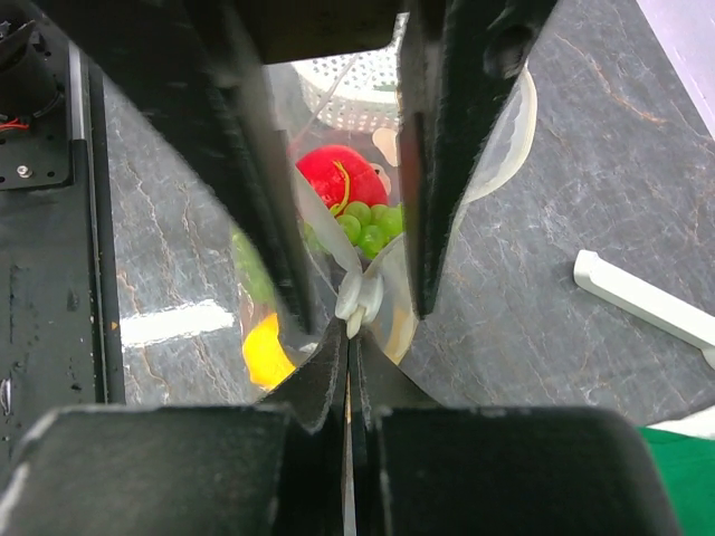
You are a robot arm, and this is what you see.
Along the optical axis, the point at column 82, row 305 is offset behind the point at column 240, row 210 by 27.4 cm.
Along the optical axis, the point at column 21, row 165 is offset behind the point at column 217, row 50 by 32.5 cm.
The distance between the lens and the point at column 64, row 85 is 42.8 cm.
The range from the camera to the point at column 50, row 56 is 43.4 cm.
